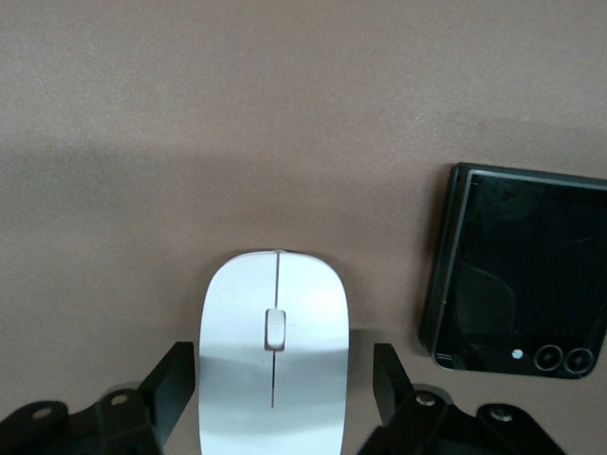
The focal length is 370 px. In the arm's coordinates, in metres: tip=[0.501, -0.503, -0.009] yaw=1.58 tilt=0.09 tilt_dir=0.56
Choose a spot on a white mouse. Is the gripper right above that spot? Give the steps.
White mouse: pixel (274, 355)
Spot straight below the gripper: (283, 370)
Error right in the picture ≈ -0.003 m
Error up in the picture ≈ 0.020 m
Picture right, in the arm's axes = (cos(yaw), sin(yaw)) = (cos(1.58), sin(1.58)) = (-0.009, 1.000)
Picture up, in the arm's axes = (-sin(yaw), cos(yaw)) = (-1.000, -0.009)
Move = error right × picture right + error up × picture up = -0.003 × (-0.009, 1.000) + 0.020 × (-1.000, -0.009) = (-0.020, -0.003) m
Target = tip + move = (0.501, -0.503) + (-0.020, -0.003) = (0.481, -0.506) m
Length of the move = √((-0.020)² + (-0.003)²) = 0.02022 m
Lined up (within 0.02 m)? 0.02022 ≥ 0.02, so no
